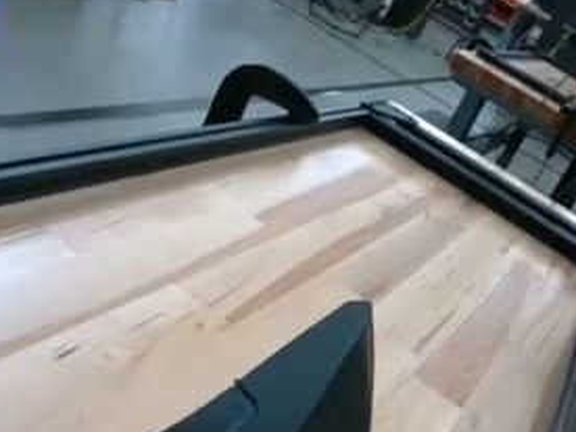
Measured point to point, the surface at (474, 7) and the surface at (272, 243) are 4.899 m apart.
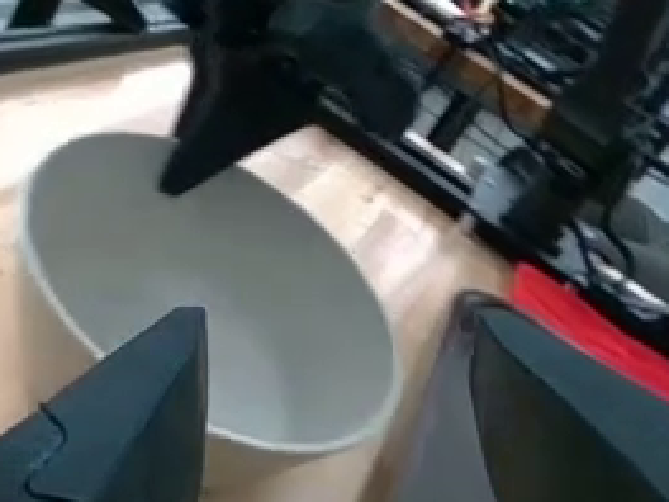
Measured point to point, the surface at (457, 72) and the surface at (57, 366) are 1.619 m apart.
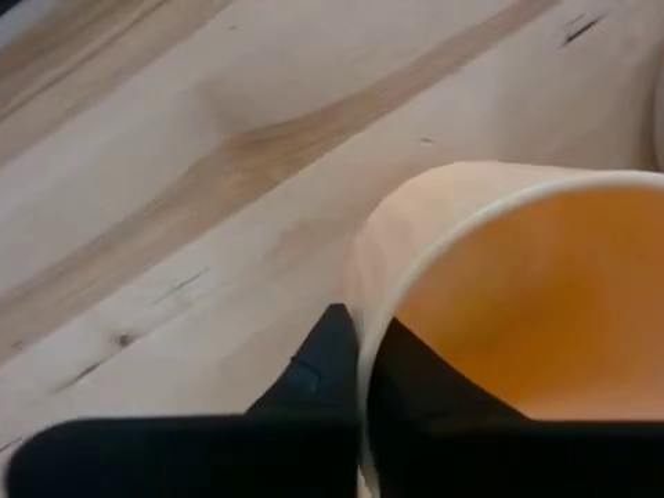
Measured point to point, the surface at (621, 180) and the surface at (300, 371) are 0.065 m apart.
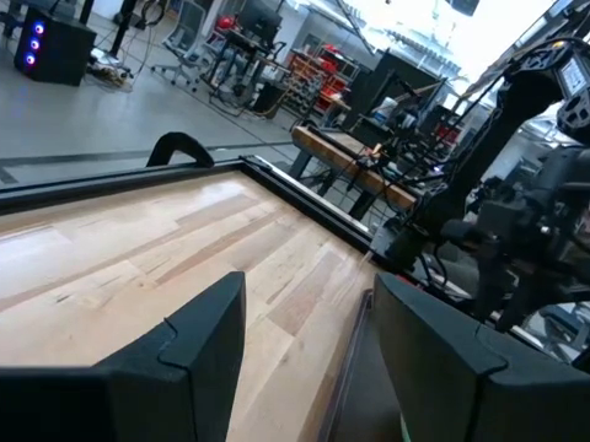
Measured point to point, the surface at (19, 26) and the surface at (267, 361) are 4.177 m apart.
